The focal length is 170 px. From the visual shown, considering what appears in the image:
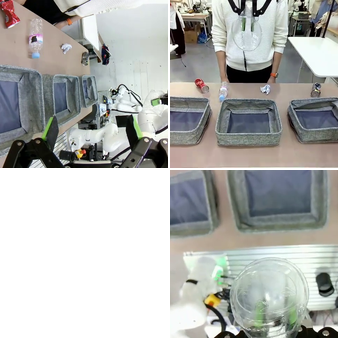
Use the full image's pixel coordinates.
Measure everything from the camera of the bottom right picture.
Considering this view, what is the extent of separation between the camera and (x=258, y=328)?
91 millimetres

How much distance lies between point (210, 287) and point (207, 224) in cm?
34.4

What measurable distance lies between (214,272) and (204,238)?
245 millimetres

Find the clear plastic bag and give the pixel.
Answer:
(269, 301)

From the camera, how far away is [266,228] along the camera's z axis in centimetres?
54.5

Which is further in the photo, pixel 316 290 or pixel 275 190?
pixel 316 290

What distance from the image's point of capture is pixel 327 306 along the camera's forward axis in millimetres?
945

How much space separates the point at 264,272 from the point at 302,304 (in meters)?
0.031

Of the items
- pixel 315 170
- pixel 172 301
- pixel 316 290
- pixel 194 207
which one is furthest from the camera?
pixel 172 301

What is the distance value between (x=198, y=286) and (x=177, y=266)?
1.399 meters

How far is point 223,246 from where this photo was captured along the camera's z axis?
65.8cm

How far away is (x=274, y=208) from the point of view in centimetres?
55.1

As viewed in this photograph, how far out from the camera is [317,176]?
1.523ft

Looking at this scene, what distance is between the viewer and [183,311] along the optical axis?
55.8 centimetres

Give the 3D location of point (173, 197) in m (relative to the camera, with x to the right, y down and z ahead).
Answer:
(-0.306, -0.217, 0.567)

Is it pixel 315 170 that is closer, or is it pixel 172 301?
pixel 315 170

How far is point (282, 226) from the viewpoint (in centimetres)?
53.9

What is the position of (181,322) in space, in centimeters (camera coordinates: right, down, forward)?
(-27.5, 24.7, 55.3)
